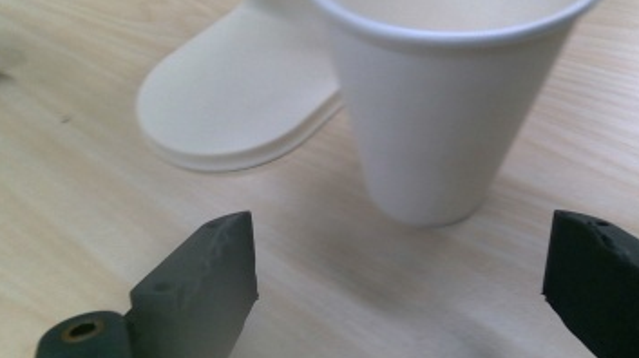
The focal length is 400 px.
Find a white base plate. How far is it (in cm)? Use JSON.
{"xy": [234, 102], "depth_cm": 19.9}
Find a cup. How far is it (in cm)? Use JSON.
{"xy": [444, 109], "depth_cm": 9.9}
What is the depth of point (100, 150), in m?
0.197
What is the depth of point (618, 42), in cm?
21.9
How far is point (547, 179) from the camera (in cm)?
17.0
